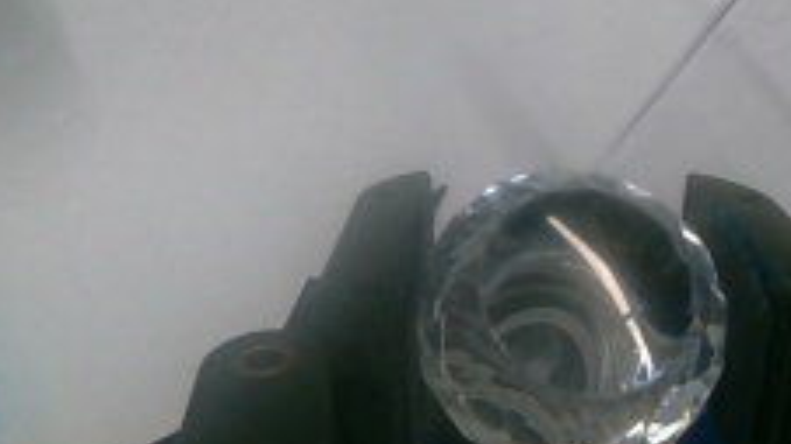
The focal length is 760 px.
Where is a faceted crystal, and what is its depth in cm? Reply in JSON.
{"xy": [572, 326], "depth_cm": 8.8}
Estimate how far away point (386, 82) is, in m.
0.212
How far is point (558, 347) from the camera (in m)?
0.088
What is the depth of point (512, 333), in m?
0.089
